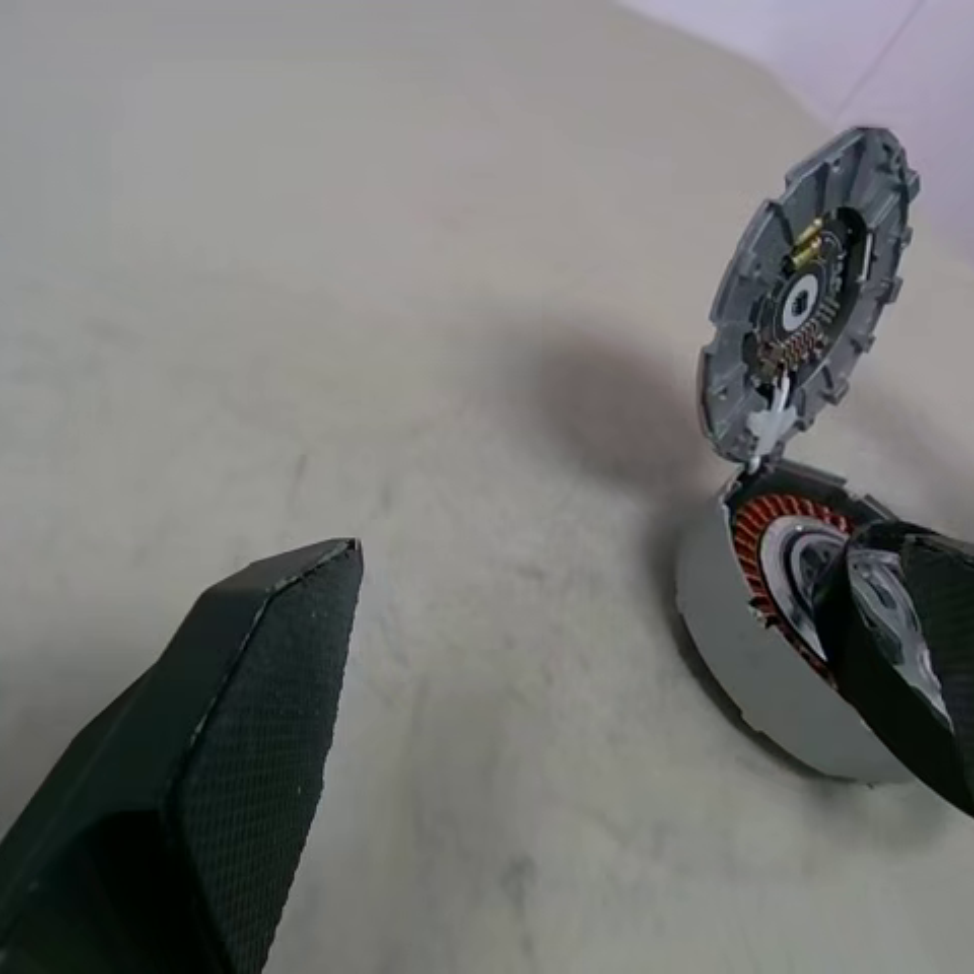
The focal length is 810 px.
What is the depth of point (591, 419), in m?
0.249
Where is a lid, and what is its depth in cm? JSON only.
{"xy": [810, 283], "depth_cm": 20.6}
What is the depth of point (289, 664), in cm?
7.8
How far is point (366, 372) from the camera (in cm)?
21.4
